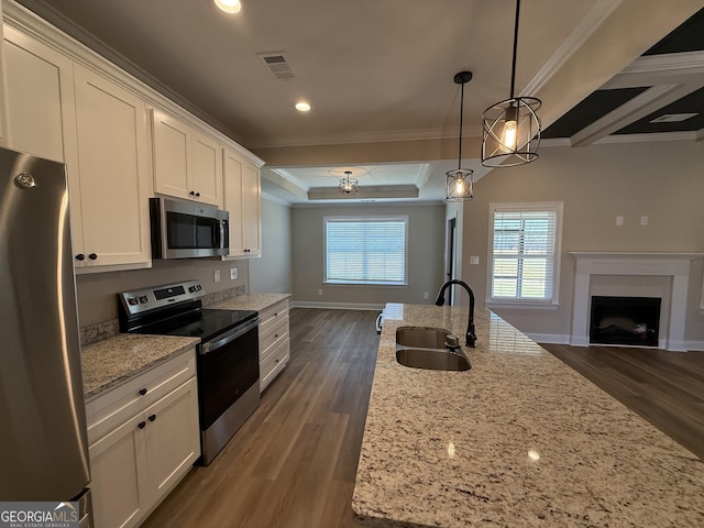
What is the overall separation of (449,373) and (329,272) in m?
5.79

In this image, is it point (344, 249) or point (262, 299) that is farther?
point (344, 249)

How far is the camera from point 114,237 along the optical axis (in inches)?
63.8

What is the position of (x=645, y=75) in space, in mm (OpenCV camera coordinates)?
(1938, -1247, 1916)

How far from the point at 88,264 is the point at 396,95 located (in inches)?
96.1

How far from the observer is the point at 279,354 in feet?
10.8

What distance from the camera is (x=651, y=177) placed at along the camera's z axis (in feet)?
12.9

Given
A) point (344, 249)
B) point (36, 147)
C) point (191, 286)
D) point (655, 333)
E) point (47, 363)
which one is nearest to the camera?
point (47, 363)

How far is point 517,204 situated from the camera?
166 inches

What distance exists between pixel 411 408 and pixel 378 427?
168 millimetres

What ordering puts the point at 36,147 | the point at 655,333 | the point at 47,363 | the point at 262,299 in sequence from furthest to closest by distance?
the point at 655,333
the point at 262,299
the point at 36,147
the point at 47,363

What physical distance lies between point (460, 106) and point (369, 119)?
2.84 feet

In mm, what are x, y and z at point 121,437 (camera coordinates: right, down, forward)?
(-1071, 805, 1347)

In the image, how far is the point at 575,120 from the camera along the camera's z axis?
3316mm

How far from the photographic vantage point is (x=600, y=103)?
9.43ft

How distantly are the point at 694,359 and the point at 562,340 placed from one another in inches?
56.1

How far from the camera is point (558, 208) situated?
4.16 meters

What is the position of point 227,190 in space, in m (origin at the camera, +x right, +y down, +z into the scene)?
(-1.16, -0.68, 2.70)

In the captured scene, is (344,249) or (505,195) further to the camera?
(344,249)

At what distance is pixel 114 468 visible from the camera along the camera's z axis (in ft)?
4.34

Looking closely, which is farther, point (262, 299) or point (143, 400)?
point (262, 299)

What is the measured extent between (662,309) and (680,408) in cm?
200

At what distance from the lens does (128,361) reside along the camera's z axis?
1.46 metres
